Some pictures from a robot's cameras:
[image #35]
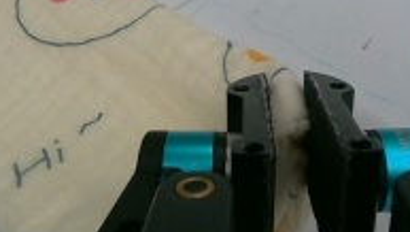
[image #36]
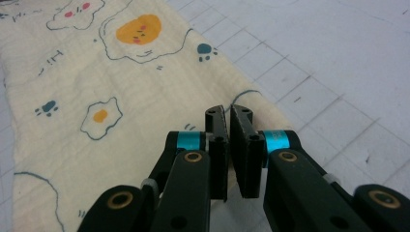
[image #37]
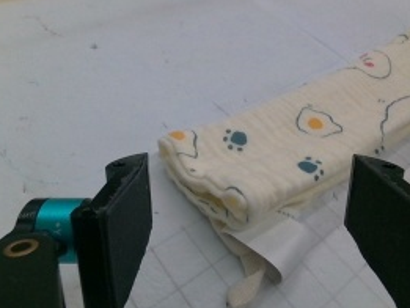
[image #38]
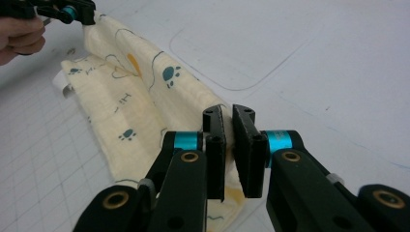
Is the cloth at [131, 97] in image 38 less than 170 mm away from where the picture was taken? No.
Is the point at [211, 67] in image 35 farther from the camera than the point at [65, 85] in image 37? No.
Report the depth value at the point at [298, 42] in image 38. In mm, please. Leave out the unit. 207
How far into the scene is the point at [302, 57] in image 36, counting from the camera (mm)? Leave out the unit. 127
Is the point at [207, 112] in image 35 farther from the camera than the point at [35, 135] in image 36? No.
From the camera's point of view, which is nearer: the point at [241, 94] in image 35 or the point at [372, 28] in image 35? point at [241, 94] in image 35
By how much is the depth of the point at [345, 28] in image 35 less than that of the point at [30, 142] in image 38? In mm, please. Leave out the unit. 109
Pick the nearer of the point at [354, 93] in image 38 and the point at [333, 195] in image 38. point at [333, 195] in image 38
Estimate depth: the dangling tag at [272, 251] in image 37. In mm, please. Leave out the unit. 159
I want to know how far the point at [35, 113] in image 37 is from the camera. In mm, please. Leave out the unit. 220
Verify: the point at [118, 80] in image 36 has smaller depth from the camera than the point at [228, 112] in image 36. No.
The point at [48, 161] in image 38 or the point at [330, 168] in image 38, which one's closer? point at [330, 168] in image 38
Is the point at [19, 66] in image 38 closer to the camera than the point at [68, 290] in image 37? No.
